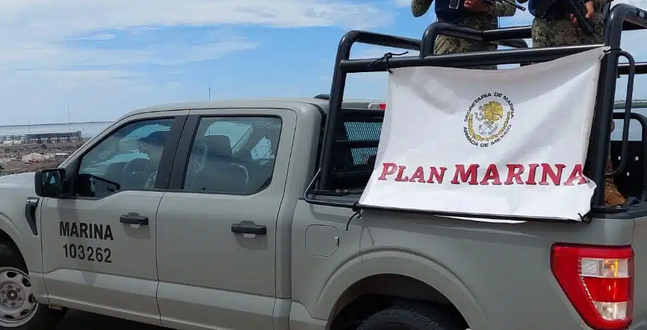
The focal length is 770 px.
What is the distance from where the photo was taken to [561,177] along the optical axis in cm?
301

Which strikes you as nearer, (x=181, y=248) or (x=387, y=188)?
(x=387, y=188)

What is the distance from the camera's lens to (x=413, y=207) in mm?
3362

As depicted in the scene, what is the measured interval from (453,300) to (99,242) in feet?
8.19

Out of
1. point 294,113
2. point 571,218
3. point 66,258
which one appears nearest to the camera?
point 571,218

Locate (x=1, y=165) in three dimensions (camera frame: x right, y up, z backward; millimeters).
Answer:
(-4524, -1, -11334)

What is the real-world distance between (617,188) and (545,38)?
2.98ft

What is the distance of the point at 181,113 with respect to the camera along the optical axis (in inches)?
187

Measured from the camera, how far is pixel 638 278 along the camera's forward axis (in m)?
2.98

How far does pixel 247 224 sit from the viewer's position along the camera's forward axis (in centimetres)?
405

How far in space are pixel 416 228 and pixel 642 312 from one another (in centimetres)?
100

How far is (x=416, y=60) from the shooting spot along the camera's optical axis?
3629 mm

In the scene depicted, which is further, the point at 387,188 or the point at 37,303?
the point at 37,303

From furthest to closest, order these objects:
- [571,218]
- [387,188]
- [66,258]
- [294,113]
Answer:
[66,258] > [294,113] > [387,188] > [571,218]

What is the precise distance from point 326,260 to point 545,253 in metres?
1.14

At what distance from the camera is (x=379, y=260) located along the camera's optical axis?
3.50 meters

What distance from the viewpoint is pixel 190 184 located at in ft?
14.8

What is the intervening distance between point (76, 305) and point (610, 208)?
3.47 m

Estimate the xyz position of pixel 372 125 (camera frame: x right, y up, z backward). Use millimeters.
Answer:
(288, 229, -4483)

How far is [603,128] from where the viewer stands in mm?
3013

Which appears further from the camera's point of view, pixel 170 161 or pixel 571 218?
pixel 170 161

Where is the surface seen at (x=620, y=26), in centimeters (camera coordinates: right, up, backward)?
(120, 56, -302)

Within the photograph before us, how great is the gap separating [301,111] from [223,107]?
2.08ft
